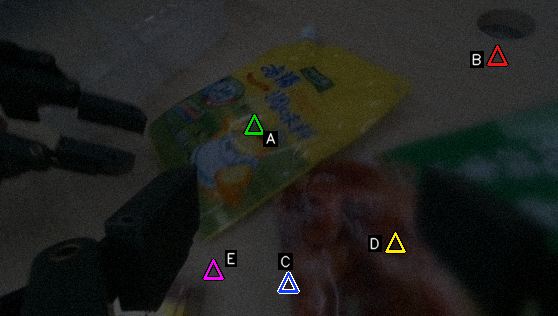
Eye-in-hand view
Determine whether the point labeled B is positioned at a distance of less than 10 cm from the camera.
No.
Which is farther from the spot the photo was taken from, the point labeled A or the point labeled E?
point labeled A
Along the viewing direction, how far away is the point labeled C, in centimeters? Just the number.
18.6
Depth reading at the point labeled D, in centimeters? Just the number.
18.1
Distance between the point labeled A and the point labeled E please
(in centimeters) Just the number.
11.6
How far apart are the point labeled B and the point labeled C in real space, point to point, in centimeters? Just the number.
27.2
